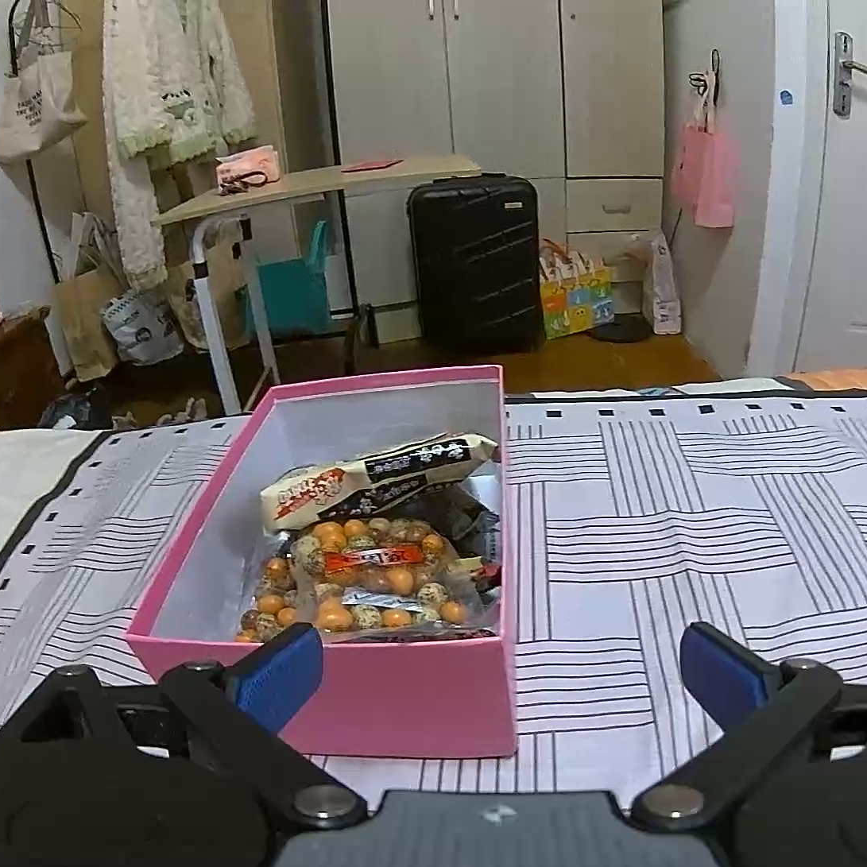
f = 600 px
[request] If the robot picked up the black suitcase located at (476,227) and carried it to the pale snack pack, would that object end up farther from the camera or closer to it than where it started?
[reply] closer
[request] Which way, closer to the camera or farther from it, must the black suitcase located at (476,227) be carried to arrive at the pink box located at (388,697)?
[reply] closer
[request] Within the camera frame, is the pink box located at (388,697) situated up or down from the pale snack pack?
[reply] down
[request] Which way, up or down in the image, would the pale snack pack have to slide to end up at the black suitcase located at (476,227)?
[reply] up
